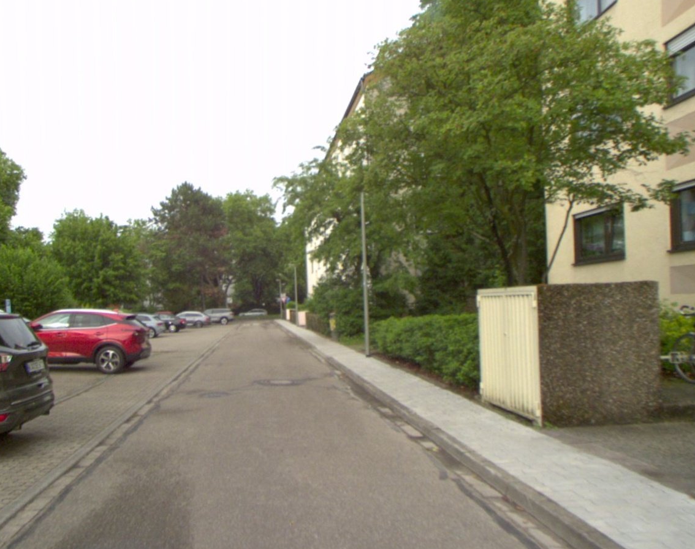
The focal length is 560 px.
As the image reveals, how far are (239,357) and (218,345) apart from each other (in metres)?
7.03

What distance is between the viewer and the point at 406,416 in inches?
312

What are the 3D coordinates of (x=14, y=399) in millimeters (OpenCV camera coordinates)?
(-3549, 1318, 5304)

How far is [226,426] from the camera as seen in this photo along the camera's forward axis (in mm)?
7414

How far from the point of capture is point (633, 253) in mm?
12859

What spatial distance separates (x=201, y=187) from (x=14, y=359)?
61.2 metres

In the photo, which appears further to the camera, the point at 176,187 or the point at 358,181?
the point at 176,187

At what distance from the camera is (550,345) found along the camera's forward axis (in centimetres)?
636

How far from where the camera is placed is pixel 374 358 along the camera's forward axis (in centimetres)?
1489

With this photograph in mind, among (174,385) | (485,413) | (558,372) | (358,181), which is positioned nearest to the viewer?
(558,372)

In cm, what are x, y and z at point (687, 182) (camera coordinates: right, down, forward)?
(590, -158, 1141)

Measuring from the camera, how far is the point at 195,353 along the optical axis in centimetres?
1948

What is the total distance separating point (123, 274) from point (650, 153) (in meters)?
43.8

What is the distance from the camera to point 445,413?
8011 millimetres

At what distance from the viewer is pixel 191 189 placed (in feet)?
205

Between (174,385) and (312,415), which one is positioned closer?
(312,415)

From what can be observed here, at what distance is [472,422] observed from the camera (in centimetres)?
741

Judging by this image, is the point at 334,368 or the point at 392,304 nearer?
the point at 334,368

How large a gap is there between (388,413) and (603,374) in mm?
3037

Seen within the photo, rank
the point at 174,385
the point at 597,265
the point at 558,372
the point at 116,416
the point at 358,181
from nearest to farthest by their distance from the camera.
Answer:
the point at 558,372, the point at 116,416, the point at 358,181, the point at 174,385, the point at 597,265

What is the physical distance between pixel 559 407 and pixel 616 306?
123 centimetres

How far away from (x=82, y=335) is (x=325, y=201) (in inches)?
410

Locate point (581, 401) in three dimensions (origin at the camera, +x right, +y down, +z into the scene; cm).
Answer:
(238, 136, 637)
